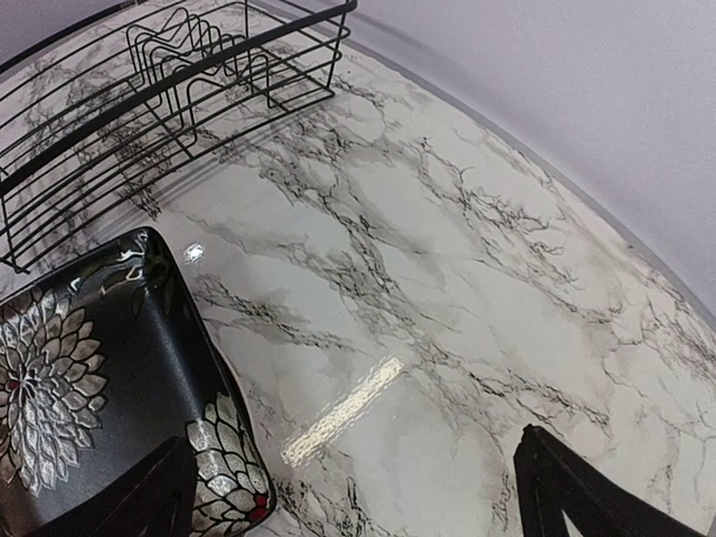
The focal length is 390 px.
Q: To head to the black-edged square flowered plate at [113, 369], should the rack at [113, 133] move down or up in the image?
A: Down
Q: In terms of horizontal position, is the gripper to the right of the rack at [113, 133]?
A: Yes
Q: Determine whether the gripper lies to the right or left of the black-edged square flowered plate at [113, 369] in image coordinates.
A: Right
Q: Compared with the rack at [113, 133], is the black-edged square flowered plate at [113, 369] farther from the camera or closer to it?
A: Closer
